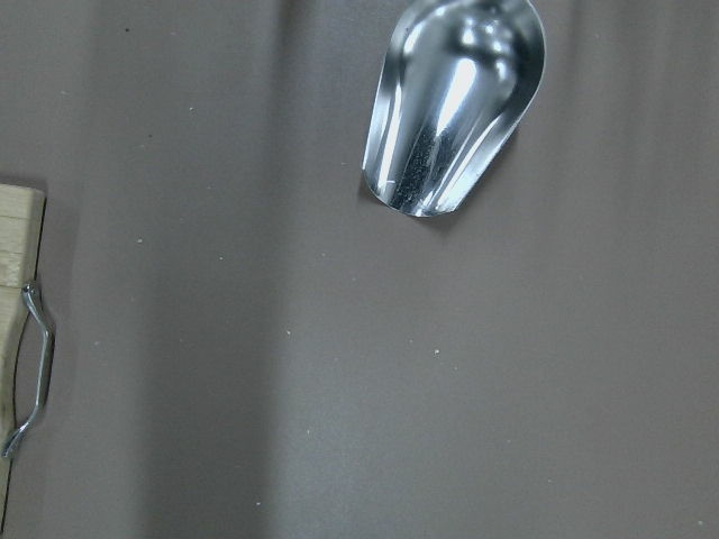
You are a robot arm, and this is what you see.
So how far away from us is the metal scoop seen at (x=455, y=108) in this picture, in centimetres? Return JSON.
Answer: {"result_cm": 33}
Guess how far the surface at (x=609, y=155) is from the lens. [centimetres] Return JSON.
Answer: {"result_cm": 36}
depth of the surface at (x=318, y=207)
[centimetres] Return JSON.
Answer: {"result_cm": 36}
In this picture, how far from the camera is the surface at (x=630, y=448), in centimetres? Return JSON.
Answer: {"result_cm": 37}
Estimate, in the real 3D scene, the distance from the surface at (x=630, y=448) to the metal scoop seen at (x=455, y=108). [centimetres] Return JSON.
Answer: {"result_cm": 27}
